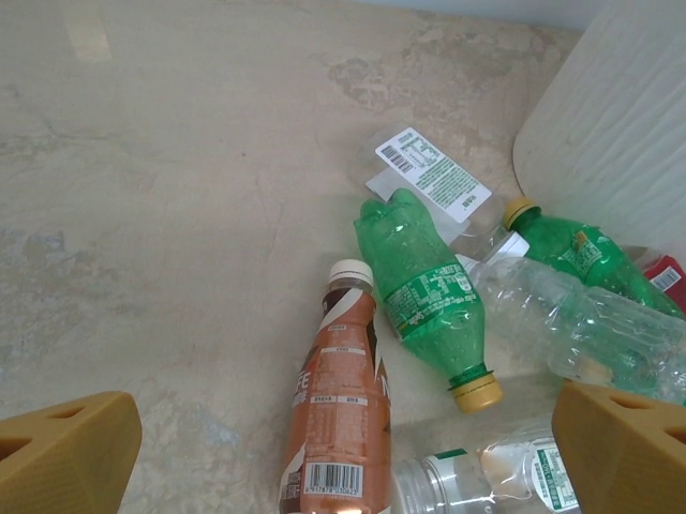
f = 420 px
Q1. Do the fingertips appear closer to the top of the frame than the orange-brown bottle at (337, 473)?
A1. Yes

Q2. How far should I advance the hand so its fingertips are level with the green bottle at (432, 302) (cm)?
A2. 15.6 centimeters

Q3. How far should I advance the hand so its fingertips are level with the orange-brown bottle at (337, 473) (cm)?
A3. 6.3 centimeters

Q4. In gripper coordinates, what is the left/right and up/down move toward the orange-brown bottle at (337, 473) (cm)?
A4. Left by 0.2 centimeters; down by 11.0 centimeters

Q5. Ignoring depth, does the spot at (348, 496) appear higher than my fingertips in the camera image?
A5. No

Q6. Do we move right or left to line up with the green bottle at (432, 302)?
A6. Right

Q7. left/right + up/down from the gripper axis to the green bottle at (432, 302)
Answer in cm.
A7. Right by 5.7 centimeters; down by 7.2 centimeters

